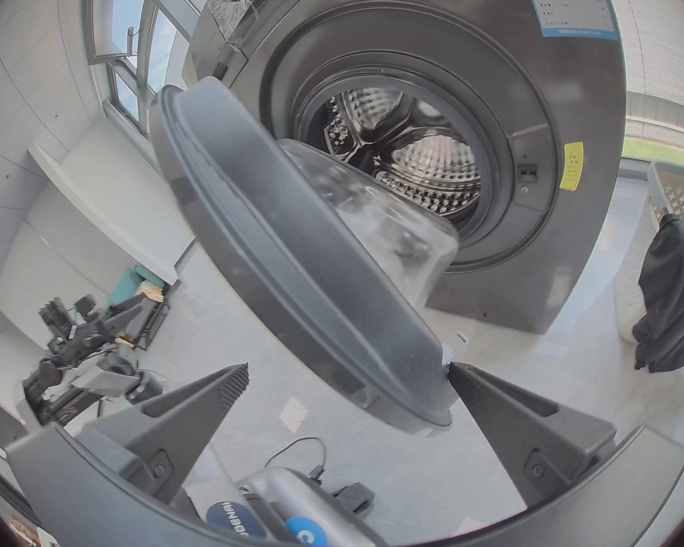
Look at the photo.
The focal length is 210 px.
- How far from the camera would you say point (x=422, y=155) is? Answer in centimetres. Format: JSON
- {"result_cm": 51.0}
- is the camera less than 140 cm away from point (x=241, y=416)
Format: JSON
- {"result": true}
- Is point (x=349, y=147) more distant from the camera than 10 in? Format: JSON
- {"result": true}
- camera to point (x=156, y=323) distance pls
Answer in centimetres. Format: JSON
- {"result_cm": 198.8}
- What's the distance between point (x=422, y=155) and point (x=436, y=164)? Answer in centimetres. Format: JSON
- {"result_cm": 4.4}
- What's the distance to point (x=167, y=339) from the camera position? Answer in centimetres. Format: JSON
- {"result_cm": 173.4}
